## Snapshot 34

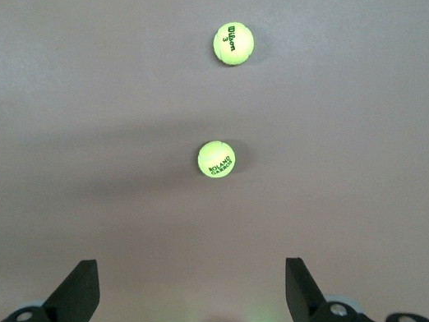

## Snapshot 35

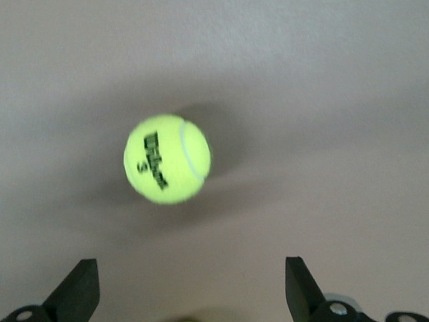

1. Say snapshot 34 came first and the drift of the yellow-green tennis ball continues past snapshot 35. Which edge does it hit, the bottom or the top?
the bottom
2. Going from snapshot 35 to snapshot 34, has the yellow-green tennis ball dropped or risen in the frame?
risen
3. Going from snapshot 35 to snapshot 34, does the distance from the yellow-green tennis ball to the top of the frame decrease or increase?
decrease
